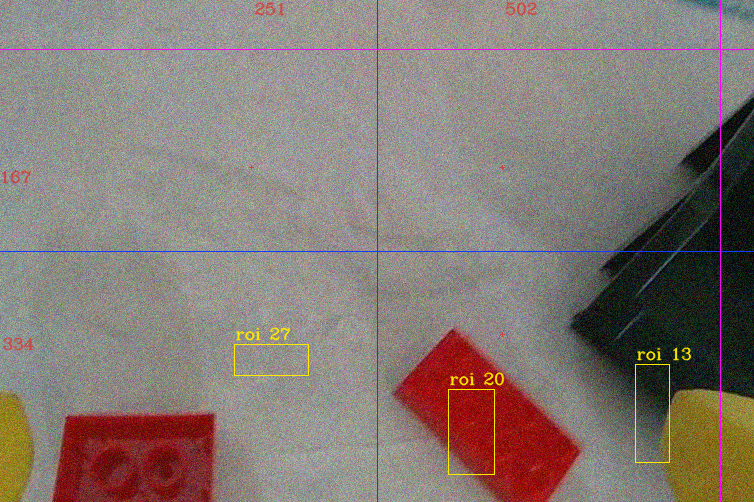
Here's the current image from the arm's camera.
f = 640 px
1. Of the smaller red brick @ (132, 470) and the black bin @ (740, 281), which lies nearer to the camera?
The smaller red brick.
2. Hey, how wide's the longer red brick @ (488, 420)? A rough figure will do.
About 3 centimeters.
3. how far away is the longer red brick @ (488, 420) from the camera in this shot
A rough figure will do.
About 23 centimeters.
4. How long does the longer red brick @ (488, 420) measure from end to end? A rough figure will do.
About 6 centimeters.
